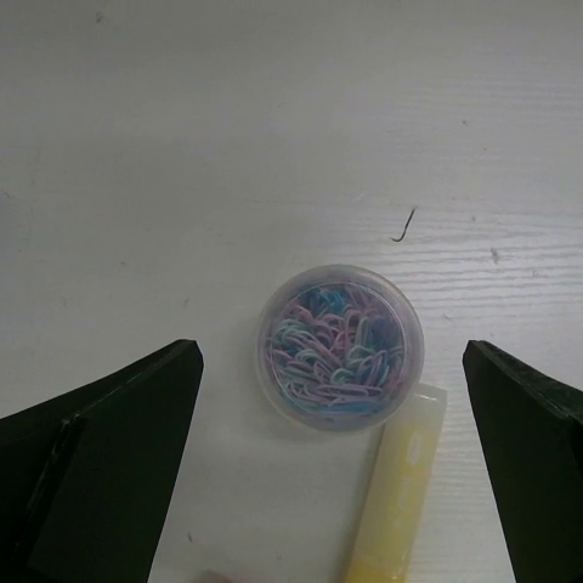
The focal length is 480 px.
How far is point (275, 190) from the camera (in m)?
0.220
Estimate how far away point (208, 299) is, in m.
0.213
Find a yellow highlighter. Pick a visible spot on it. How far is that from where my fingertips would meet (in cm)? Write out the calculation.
Where the fingertips would meet: pixel (330, 350), depth ≈ 14.9 cm
Yellow highlighter: pixel (412, 431), depth ≈ 19.7 cm
Ahead = object depth − fingertip depth = 19.7 − 14.9 = 4.8 cm
Right of the fingertips ≈ 3.2 cm
Down from the fingertips ≈ 3.9 cm
Straight-line distance = √(ahead² + right² + down²) = √(4.8² + 3.2² + 3.9²) = 7.0 cm
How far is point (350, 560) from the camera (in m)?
0.201
